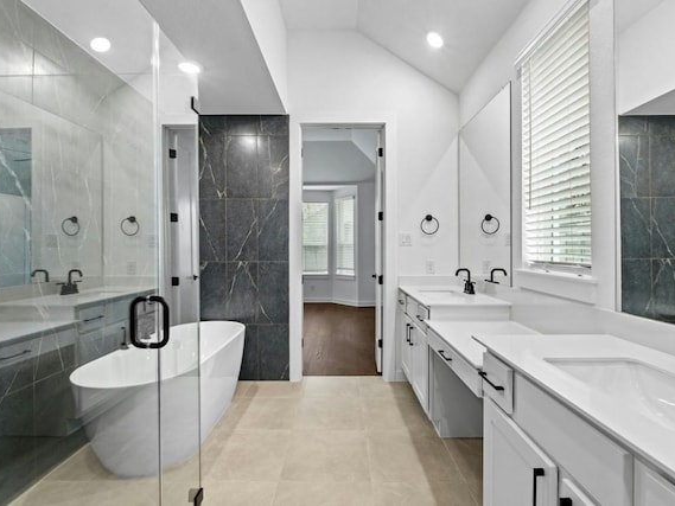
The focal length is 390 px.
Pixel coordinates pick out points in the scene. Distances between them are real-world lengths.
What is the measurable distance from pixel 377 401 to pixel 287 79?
2914mm

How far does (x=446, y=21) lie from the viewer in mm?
2869

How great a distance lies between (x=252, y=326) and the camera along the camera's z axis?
11.9ft

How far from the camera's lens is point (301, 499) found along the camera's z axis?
196 centimetres

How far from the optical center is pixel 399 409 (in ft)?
9.86

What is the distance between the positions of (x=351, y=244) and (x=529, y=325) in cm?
573

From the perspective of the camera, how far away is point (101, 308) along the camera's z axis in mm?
1213

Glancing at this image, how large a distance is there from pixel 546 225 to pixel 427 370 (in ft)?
3.84

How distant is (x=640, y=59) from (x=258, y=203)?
2.86m

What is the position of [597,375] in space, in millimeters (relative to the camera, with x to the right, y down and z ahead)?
(843, 396, 1255)

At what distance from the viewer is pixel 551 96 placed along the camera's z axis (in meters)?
2.10

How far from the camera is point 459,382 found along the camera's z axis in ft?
8.32

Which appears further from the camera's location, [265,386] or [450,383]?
[265,386]

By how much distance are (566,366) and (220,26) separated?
89.1 inches

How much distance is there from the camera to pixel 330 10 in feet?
10.8

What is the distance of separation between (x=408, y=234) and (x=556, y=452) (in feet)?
8.88

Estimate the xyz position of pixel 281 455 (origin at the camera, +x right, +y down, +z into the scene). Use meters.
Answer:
(-0.34, 1.23, 2.38)

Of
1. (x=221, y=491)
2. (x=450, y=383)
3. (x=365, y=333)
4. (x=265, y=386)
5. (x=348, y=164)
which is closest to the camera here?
(x=221, y=491)

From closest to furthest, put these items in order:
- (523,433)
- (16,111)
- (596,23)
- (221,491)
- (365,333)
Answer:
1. (16,111)
2. (523,433)
3. (596,23)
4. (221,491)
5. (365,333)

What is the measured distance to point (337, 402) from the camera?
3.15 meters

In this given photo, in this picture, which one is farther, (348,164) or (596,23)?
(348,164)

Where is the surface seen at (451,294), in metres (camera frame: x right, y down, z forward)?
(0.95, 0.34, 3.23)

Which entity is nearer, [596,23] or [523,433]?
[523,433]
